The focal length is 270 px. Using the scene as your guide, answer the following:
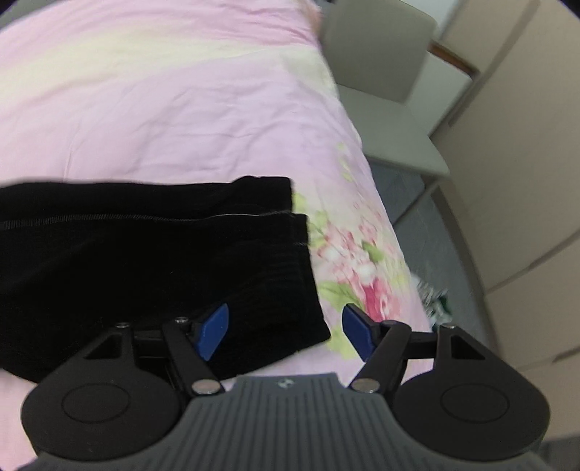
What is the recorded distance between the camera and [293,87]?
0.368m

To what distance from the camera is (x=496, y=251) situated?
90.1 centimetres

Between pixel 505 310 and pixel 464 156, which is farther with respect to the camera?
pixel 464 156

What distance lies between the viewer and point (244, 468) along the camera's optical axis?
32 millimetres

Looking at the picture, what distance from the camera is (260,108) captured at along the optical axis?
331 mm

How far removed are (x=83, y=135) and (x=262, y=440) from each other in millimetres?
388

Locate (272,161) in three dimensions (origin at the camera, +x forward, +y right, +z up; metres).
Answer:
(0.299, -0.023, 0.094)

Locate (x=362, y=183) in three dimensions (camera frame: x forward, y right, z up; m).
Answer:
(0.351, 0.097, 0.080)

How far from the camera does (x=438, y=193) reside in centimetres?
126.0

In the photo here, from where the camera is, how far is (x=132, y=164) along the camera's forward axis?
0.830ft

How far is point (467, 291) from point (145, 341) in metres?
1.334

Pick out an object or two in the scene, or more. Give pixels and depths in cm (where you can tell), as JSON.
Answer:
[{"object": "pants", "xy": [144, 253]}, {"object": "grey chair", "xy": [384, 83], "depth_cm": 78.4}]

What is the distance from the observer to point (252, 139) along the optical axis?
308 mm

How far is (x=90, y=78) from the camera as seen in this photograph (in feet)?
0.996

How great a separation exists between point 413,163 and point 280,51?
46.6cm

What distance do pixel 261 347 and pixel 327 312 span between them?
0.068 metres

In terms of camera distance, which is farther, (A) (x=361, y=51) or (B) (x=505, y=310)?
(B) (x=505, y=310)

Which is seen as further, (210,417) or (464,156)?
(464,156)
